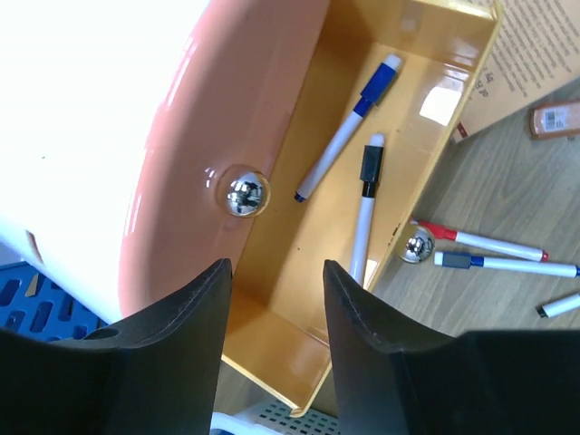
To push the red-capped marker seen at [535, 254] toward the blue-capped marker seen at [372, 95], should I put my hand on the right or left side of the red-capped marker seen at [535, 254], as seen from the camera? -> right
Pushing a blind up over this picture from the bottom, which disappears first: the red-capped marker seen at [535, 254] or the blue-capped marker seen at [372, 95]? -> the red-capped marker
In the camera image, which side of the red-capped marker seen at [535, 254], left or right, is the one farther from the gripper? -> right
